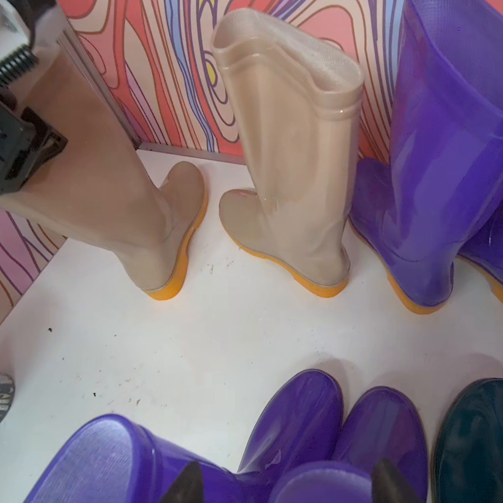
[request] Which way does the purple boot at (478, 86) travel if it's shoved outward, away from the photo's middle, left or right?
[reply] Right.
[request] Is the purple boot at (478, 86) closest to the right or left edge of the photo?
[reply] Right.
